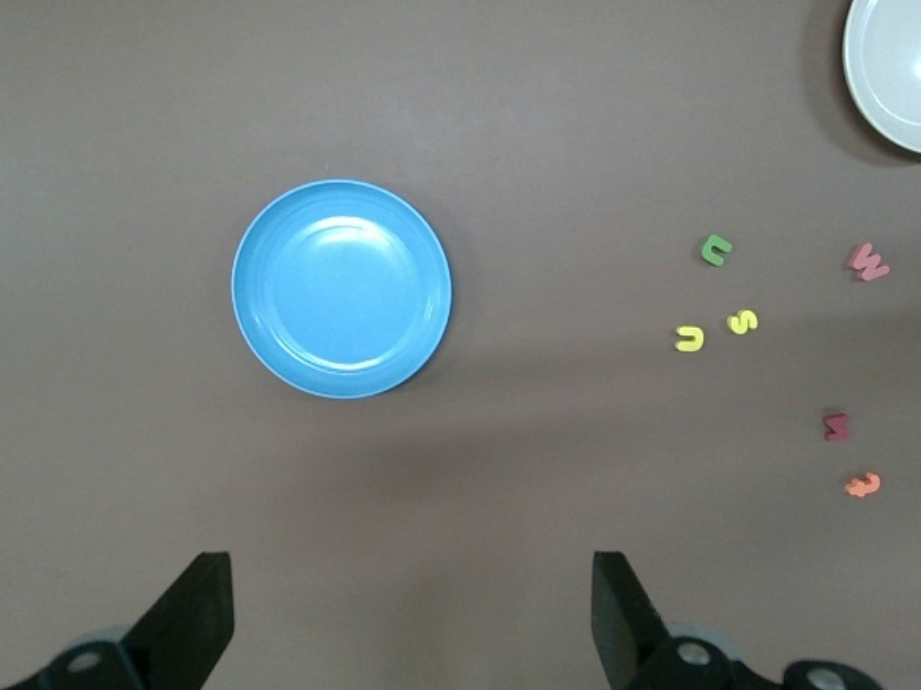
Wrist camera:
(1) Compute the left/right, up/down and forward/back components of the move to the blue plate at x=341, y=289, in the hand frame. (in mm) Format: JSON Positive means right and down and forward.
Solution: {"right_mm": -93, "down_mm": -69, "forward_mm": 409}
